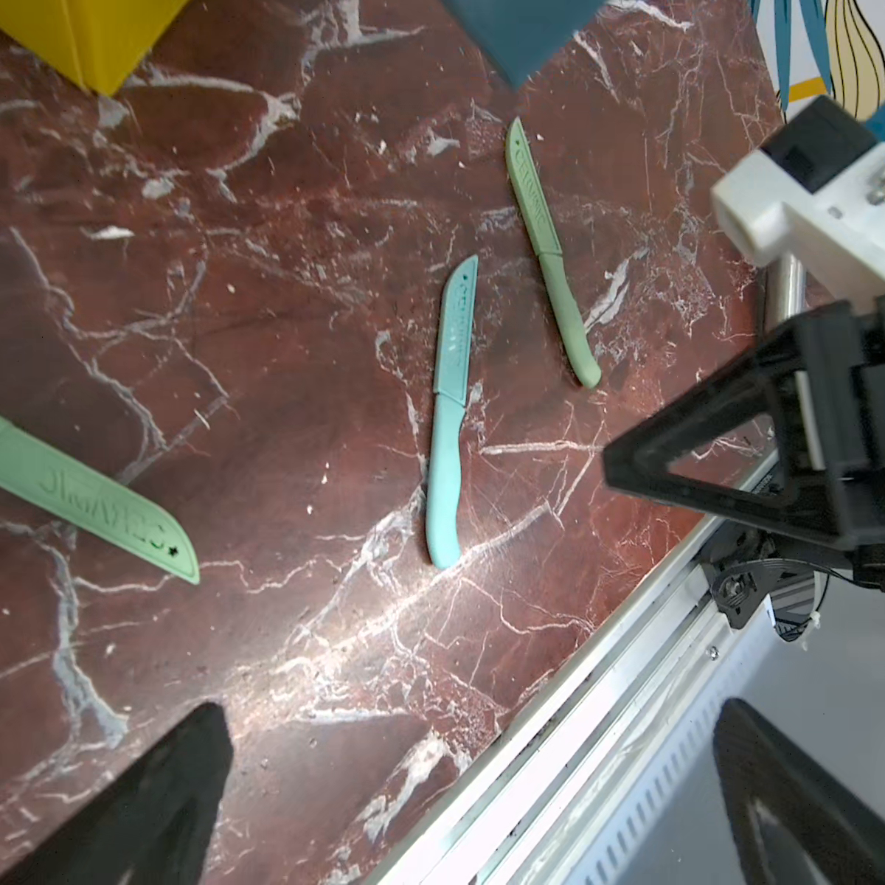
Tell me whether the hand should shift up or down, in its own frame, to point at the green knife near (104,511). down
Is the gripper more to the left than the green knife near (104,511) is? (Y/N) N
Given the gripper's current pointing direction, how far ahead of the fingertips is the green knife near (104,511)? 9.9cm
